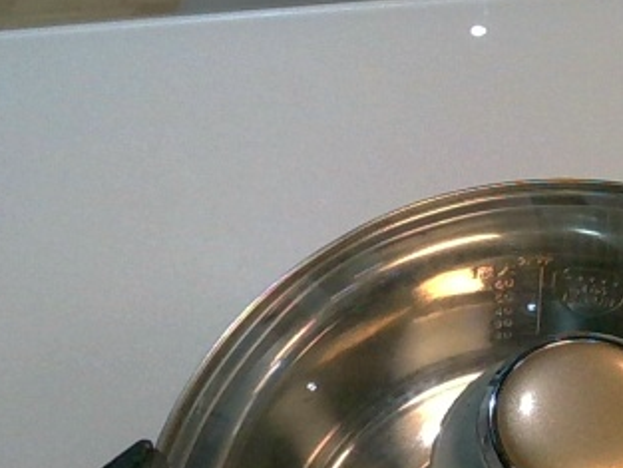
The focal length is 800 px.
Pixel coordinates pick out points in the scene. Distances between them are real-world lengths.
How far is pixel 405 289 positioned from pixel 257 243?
226 mm

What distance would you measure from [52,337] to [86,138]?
0.168 meters

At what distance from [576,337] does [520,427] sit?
0.090 ft

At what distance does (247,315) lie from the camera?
0.261 meters

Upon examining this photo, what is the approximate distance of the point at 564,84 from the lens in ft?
1.733

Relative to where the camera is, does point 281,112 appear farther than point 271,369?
Yes

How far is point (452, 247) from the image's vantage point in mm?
271

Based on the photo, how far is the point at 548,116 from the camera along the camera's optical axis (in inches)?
20.14

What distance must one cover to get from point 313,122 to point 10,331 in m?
0.229

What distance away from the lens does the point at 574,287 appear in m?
0.275

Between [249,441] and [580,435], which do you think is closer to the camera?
[580,435]

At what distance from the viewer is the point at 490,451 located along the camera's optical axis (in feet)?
0.518

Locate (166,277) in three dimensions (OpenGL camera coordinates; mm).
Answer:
(-84, -27, -483)

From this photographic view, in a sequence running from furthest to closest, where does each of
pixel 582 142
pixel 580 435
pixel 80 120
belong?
1. pixel 80 120
2. pixel 582 142
3. pixel 580 435

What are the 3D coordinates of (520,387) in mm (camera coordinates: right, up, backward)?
(45, -33, -165)

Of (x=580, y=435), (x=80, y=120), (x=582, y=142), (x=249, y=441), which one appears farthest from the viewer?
(x=80, y=120)

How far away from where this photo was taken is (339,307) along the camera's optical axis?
0.265m

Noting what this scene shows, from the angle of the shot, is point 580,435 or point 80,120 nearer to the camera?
point 580,435

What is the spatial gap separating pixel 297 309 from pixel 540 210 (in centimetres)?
9.1

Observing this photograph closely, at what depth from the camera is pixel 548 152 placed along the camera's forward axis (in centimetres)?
49.2

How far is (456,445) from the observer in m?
0.182

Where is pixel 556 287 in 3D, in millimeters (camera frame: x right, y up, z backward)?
(88, -19, -277)

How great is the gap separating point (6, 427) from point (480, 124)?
33.2 cm
